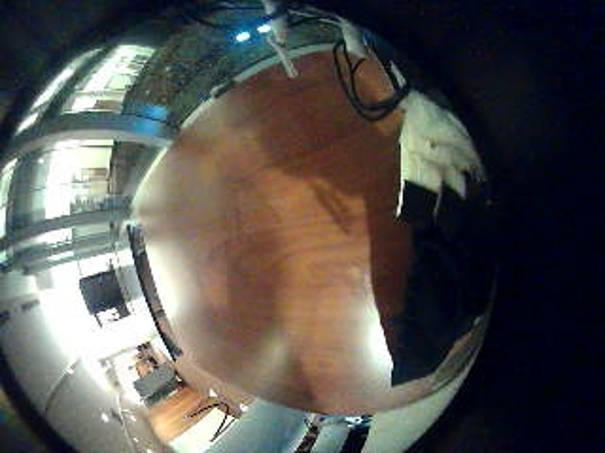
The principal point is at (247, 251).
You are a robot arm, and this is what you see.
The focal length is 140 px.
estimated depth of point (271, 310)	17.3 cm
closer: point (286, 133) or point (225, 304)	point (286, 133)
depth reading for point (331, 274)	12.5 cm
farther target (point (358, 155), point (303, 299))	point (303, 299)
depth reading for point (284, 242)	14.7 cm
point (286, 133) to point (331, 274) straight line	15.5 cm
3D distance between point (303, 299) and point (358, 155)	15.5 cm
